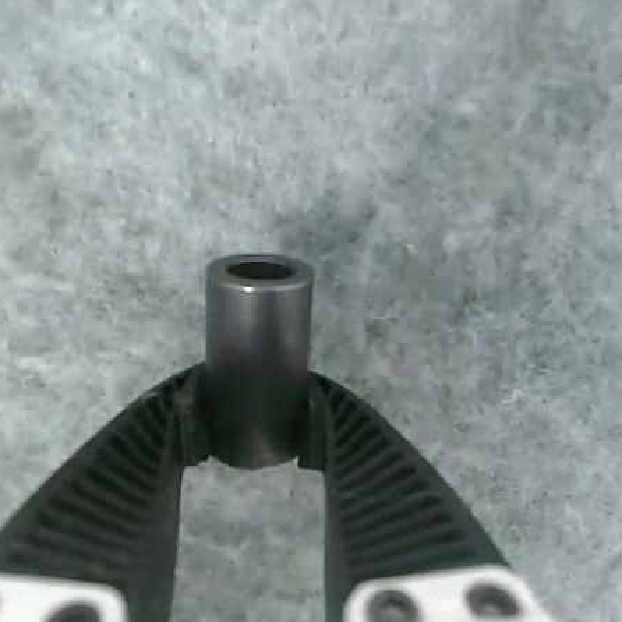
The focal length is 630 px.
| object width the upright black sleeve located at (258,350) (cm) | 1.9 |
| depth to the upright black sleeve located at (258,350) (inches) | 4.3 |
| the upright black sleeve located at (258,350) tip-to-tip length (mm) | 40 |
